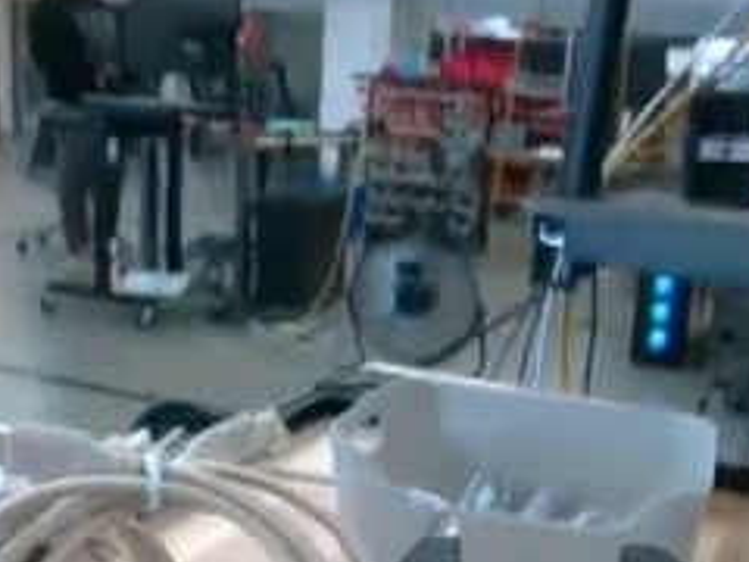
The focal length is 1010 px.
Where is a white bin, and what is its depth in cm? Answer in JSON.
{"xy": [429, 432], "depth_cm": 63.0}
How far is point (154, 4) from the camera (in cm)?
426.6
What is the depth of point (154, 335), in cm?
397.6
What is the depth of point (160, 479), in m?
0.37
